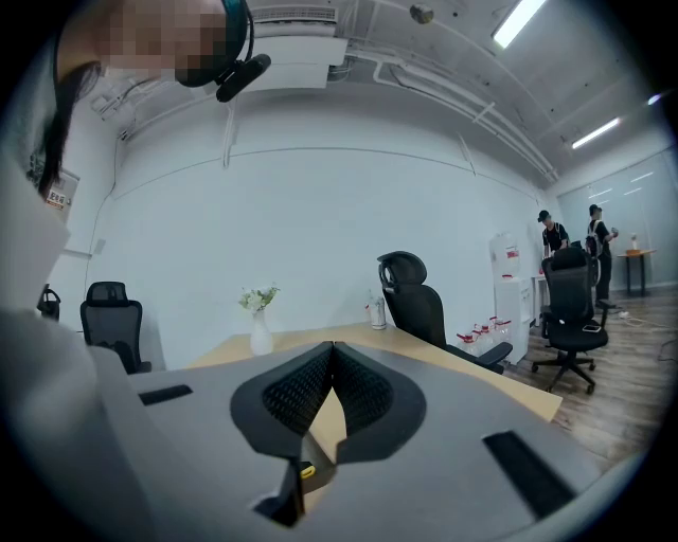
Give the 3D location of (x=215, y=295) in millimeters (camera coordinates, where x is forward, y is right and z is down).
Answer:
(906, -810, 214)

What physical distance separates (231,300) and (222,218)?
57.4 centimetres

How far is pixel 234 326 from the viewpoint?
903 millimetres

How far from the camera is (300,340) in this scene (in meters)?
0.789

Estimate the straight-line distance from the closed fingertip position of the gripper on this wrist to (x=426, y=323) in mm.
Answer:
629

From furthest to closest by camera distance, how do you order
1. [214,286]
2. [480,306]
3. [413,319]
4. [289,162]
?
1. [480,306]
2. [289,162]
3. [214,286]
4. [413,319]

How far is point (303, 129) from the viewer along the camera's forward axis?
1.145 metres

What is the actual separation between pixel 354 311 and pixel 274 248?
26.39 inches

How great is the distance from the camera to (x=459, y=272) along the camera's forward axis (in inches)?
47.09

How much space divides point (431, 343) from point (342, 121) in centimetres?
184.3

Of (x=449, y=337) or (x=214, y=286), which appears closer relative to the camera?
(x=214, y=286)

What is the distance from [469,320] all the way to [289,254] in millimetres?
1639

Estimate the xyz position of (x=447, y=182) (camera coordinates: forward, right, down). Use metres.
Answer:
(1.301, 1.107, -0.814)

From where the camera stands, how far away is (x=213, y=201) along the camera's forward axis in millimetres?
971

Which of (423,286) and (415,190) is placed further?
(415,190)

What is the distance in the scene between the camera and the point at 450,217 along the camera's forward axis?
1.248m

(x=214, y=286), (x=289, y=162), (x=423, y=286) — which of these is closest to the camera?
(x=423, y=286)

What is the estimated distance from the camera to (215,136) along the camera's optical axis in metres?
1.029

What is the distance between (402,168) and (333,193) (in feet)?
2.286

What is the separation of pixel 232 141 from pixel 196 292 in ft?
4.258

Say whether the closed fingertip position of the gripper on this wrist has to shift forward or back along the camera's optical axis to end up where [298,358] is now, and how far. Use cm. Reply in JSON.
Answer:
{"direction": "back", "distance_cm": 2.3}

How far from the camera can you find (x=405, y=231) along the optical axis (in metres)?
1.152

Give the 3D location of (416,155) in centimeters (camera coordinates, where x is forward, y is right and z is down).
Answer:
(128.5, 78.4, -106.8)

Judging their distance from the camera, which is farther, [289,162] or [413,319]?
[289,162]

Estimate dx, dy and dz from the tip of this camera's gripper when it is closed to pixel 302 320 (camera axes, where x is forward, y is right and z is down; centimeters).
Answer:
(86.9, -21.3, 30.8)

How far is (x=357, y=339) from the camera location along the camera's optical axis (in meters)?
0.743

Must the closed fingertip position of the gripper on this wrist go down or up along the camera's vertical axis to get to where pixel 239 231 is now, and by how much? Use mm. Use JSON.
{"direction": "up", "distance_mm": 276}
